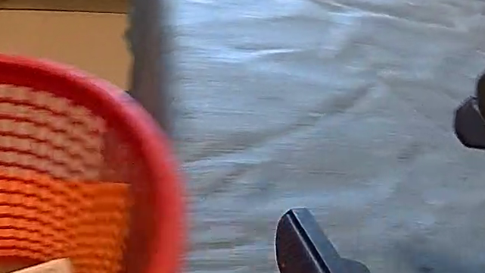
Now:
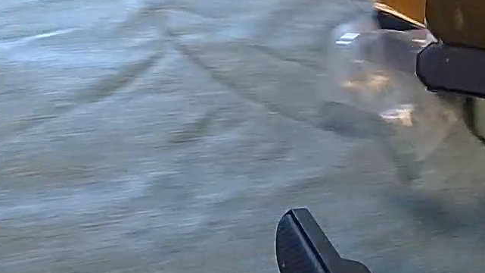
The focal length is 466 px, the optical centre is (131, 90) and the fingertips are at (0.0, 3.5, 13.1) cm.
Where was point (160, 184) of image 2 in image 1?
[400, 190]
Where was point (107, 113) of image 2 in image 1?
[347, 127]
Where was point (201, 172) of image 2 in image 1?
[423, 183]
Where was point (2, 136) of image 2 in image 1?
[271, 136]
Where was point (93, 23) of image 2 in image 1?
[311, 46]
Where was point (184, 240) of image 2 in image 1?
[425, 234]
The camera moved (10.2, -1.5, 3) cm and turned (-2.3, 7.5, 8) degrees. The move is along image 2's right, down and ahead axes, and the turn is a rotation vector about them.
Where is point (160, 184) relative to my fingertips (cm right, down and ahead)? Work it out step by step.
Match in image 1: (400, 190)
Lens distortion: too large to triangulate
Depth ≈ 19.3 cm
Right of the camera = (x − centre x) × depth / focal length = (160 − 131) × 19.3 / 466 = 1.2 cm
Down from the camera = (y − centre y) × depth / focal length = (184 − 90) × 19.3 / 466 = 3.9 cm
From the fingertips = (right, down, depth) − fingertips = (1.2, 3.9, 19.3) − (0.0, 3.5, 13.1) = (1.2, 0.4, 6.2) cm
Between the fingers? no
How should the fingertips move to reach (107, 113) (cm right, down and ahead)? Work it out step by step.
Match in image 1: (347, 127)
Lens distortion: too large to triangulate
Depth ≈ 22.5 cm
Right of the camera = (x − centre x) × depth / focal length = (107 − 131) × 22.5 / 466 = -1.2 cm
Down from the camera = (y − centre y) × depth / focal length = (113 − 90) × 22.5 / 466 = 1.1 cm
From the fingertips = (right, down, depth) − fingertips = (-1.2, 1.1, 22.5) − (0.0, 3.5, 13.1) = (-1.2, -2.4, 9.4) cm
Between the fingers? no
